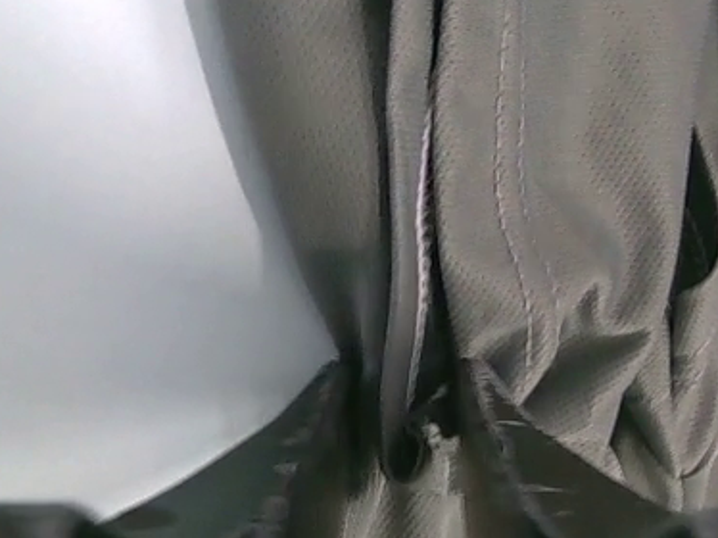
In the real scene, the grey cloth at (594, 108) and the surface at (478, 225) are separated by 3.7 cm, point to point.
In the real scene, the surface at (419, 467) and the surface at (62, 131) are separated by 8.6 cm, point to point.
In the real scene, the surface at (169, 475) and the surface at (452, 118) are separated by 8.2 cm, point to point.
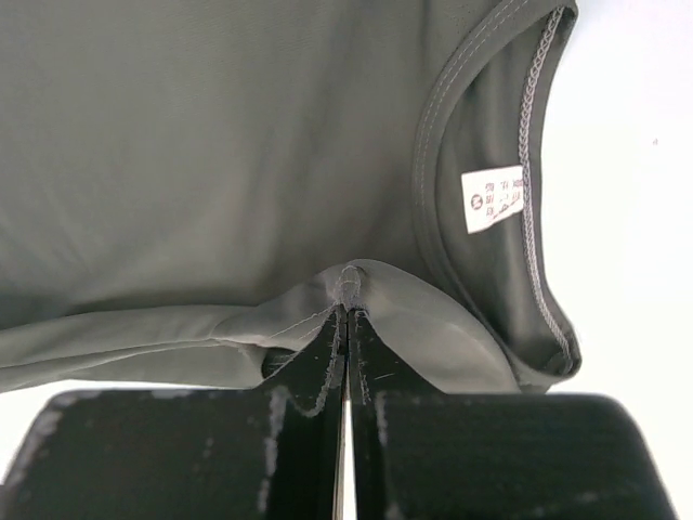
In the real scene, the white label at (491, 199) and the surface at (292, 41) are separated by 11.4 cm, point to point.
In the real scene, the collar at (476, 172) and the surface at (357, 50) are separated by 7.4 cm, point to point.
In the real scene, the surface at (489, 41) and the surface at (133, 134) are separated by 19.7 cm, point to point.
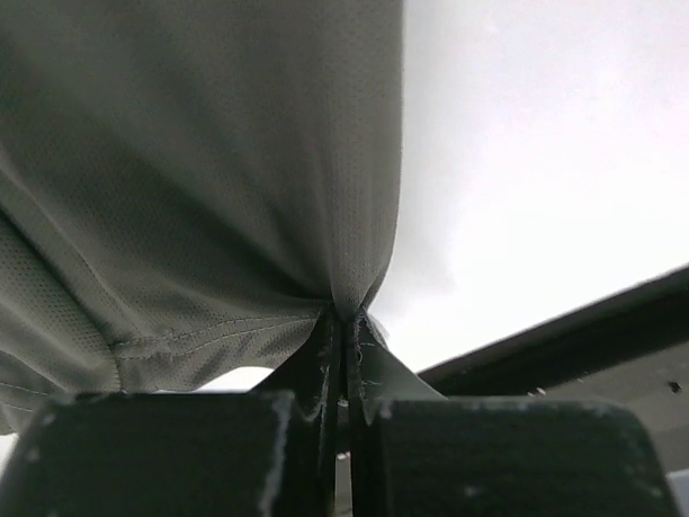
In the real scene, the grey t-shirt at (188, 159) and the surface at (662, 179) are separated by 13.0 cm, point to point.
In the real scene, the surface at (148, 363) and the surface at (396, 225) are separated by 11.1 cm, point to point.
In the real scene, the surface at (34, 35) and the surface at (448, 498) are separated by 12.2 cm, point to point.
